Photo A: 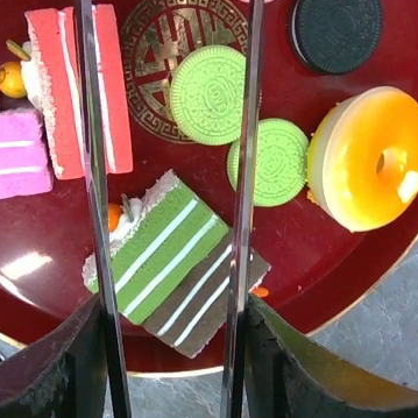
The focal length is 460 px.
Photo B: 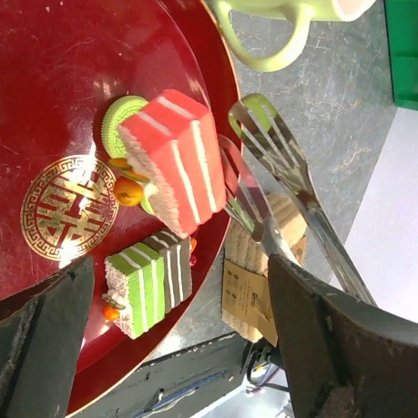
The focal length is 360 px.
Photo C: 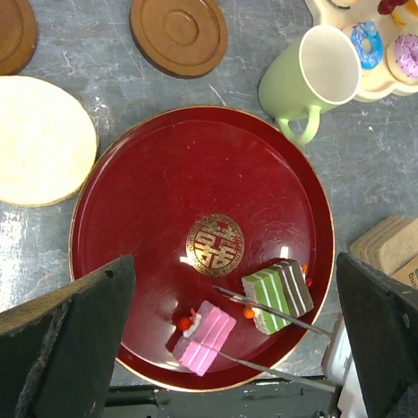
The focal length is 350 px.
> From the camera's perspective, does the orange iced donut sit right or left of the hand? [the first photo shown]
Right
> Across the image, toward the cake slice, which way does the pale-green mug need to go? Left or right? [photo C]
Left
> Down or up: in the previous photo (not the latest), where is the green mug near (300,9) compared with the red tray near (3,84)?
Up
